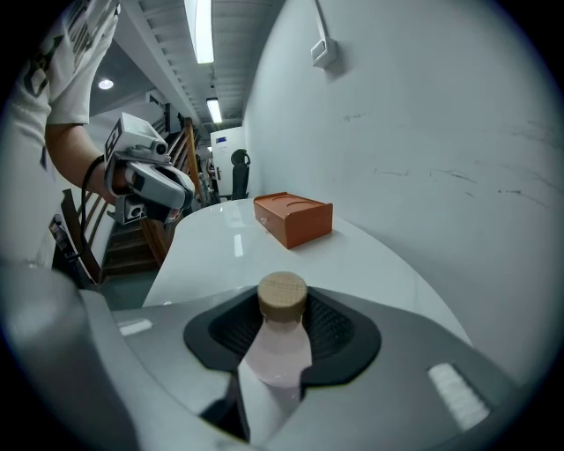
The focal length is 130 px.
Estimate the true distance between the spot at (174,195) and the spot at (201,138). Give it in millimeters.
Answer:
Roughly 5437 mm.
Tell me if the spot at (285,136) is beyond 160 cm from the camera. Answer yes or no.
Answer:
No.
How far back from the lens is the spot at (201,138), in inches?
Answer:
The camera is 149.7 in from the spot at (201,138).
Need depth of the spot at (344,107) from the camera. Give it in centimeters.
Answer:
Looks like 31.2 cm.
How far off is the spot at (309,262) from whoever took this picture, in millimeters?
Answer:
I'd say 258 mm.
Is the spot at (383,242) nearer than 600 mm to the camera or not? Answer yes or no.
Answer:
Yes.
